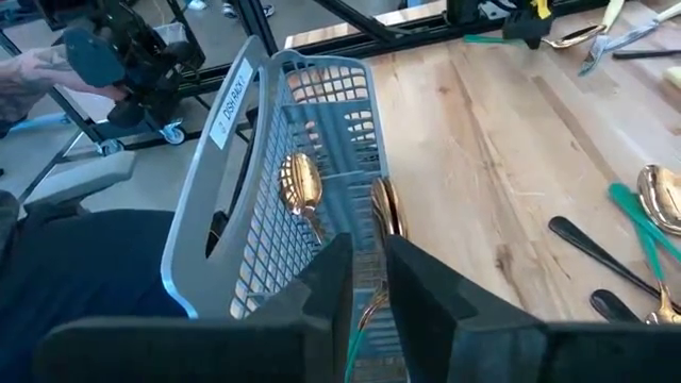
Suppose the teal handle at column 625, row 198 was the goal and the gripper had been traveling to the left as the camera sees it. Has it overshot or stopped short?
Overshot.
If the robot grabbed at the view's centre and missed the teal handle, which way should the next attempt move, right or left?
Right.
